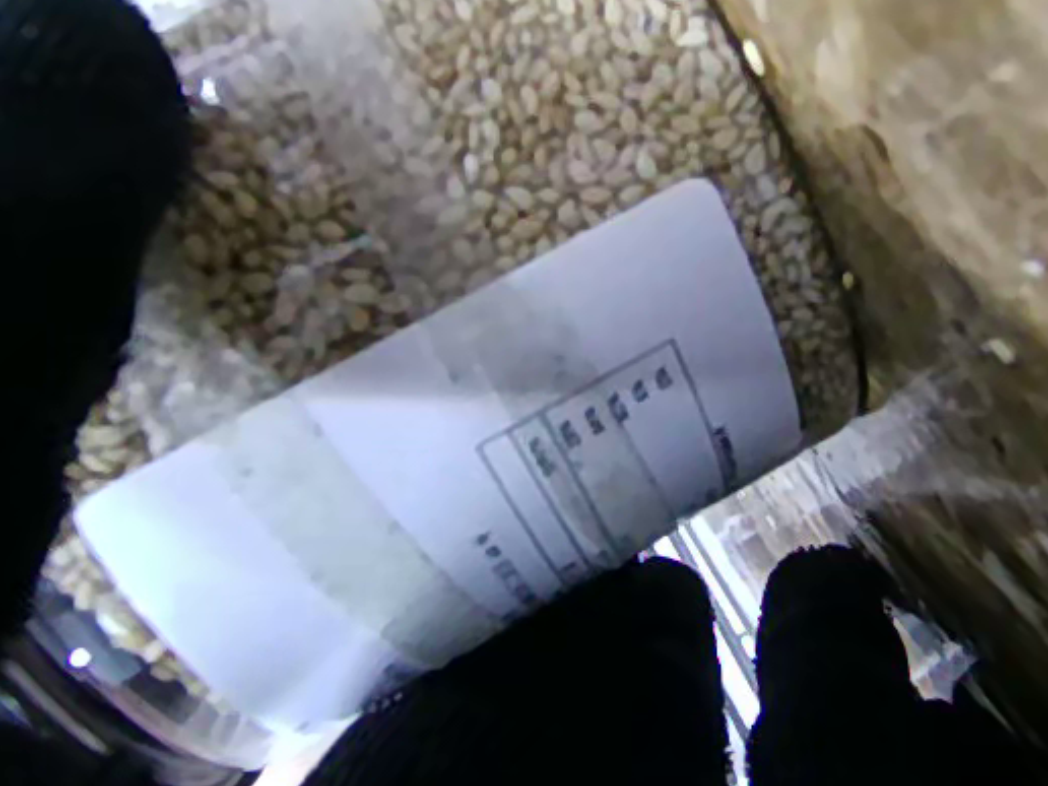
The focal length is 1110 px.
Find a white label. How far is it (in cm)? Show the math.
Pixel: (466, 439)
Edges: (160, 633), (771, 312)
Apparent size = √((771 − 160)² + (633 − 312)²) = 690 px
Physical size ≈ 6.1 cm
Depth = focal length × physical size / apparent size = 1110 × 6.1 / 690 = 9.8 cm
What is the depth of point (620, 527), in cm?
10.4
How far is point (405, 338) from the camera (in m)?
0.09
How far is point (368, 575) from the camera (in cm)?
9.7
